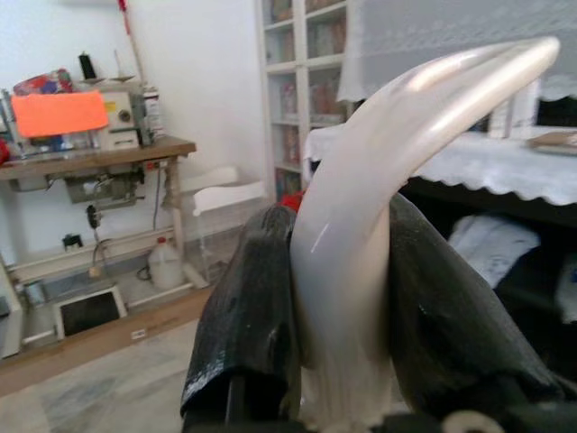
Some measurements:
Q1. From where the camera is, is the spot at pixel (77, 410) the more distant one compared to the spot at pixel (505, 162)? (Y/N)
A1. Y

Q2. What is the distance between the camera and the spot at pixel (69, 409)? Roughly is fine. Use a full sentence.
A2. The spot at pixel (69, 409) has a depth from the camera of 1.08m.

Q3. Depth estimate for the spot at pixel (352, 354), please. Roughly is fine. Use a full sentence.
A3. In this image, the depth of the spot at pixel (352, 354) is roughly 0.07m.

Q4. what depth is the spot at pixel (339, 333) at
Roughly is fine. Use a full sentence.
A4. From the lens, the spot at pixel (339, 333) is about 0.07m away.

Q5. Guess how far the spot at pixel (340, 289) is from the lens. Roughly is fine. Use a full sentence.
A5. The z-distance from the camera to the spot at pixel (340, 289) is 0.06m.

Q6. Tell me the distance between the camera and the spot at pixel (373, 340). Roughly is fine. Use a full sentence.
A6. From where the picture was taken, the spot at pixel (373, 340) is about 0.07m away.

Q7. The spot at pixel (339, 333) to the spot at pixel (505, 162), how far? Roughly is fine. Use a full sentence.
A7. The distance separating the spot at pixel (339, 333) and the spot at pixel (505, 162) is roughly 0.89m.

